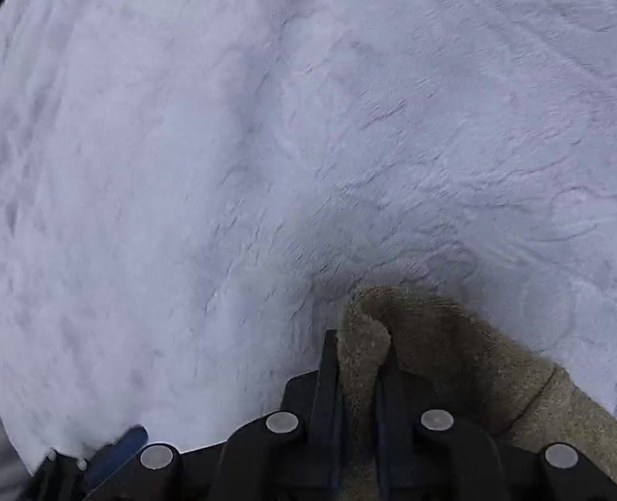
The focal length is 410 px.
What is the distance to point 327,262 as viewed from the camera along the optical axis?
13.9cm

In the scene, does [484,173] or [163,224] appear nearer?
[484,173]

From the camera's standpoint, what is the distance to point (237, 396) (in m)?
0.164

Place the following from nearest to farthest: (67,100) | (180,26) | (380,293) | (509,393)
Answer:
(509,393), (380,293), (180,26), (67,100)

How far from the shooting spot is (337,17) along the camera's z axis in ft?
0.421

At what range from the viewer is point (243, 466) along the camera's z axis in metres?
0.070

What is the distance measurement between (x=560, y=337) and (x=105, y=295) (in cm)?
20.7

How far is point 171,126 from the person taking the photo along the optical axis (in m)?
0.166

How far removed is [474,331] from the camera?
110mm

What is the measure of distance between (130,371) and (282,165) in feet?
0.452

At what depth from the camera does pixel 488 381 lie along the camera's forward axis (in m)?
0.105

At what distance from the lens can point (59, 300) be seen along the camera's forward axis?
0.225 metres

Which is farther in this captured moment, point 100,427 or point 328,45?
point 100,427

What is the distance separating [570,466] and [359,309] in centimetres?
7.3

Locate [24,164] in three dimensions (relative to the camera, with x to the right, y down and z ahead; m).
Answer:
(-0.204, -0.058, 0.236)

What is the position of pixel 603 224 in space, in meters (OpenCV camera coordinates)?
(0.087, -0.007, 0.098)

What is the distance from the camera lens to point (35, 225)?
0.232 m

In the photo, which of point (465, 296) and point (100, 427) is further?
point (100, 427)

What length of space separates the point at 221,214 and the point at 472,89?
0.102 metres

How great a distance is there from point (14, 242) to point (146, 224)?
16.9 centimetres

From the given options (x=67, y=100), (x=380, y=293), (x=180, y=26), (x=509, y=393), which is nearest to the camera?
(x=509, y=393)

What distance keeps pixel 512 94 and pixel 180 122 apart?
13.0cm

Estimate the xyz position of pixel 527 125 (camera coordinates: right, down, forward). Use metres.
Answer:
(0.065, -0.038, 0.106)
